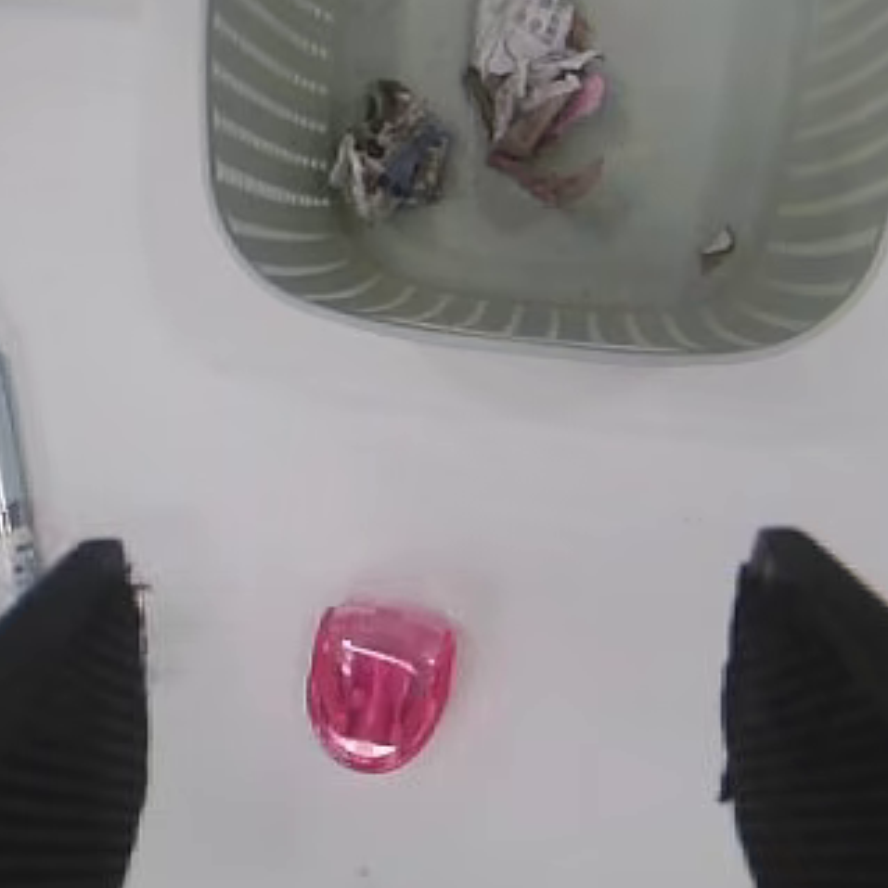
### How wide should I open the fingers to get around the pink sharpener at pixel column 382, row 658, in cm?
about 3.7 cm

